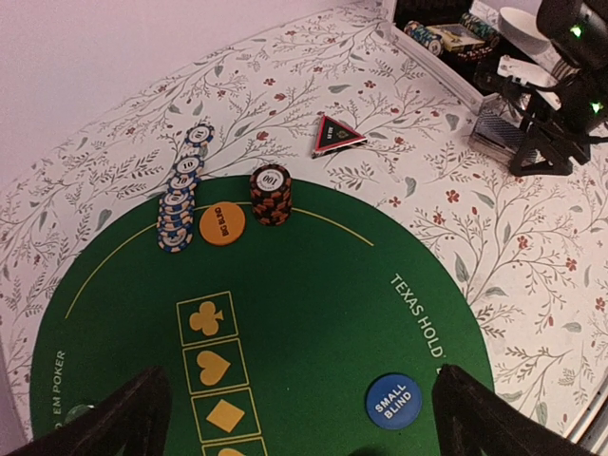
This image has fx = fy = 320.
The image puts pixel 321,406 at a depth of 0.241 m.
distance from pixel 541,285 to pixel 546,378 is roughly 0.098 m
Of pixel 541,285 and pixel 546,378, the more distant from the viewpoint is pixel 541,285.
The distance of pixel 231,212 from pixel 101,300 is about 0.172 m.
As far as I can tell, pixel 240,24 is 0.470 m from the camera.
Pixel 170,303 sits 0.290 m from the camera.
